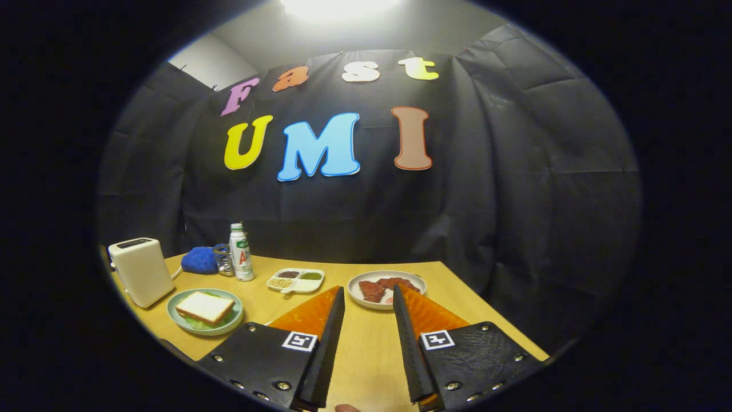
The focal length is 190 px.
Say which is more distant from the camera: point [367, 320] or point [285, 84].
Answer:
Point [285, 84]
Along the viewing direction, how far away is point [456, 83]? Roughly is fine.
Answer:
62 centimeters
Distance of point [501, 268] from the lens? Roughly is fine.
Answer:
58 centimeters
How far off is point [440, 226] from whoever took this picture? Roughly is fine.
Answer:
67 centimeters
